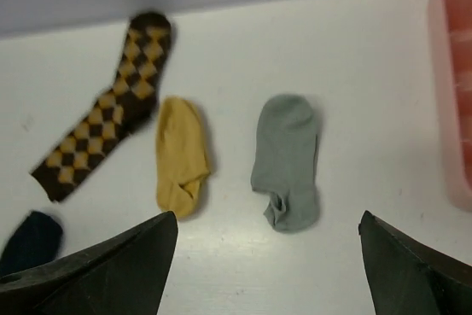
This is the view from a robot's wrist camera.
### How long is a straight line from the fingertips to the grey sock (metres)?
0.268

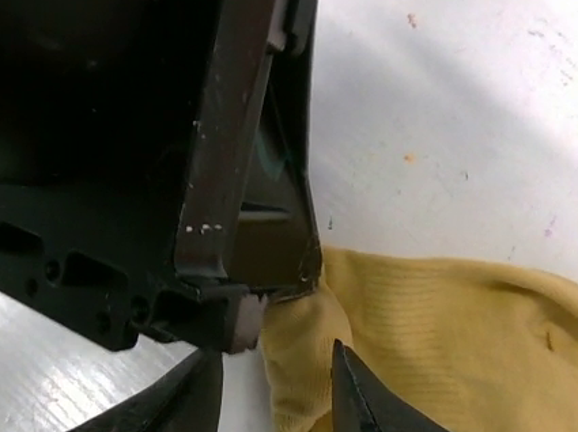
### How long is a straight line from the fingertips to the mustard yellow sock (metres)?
0.083

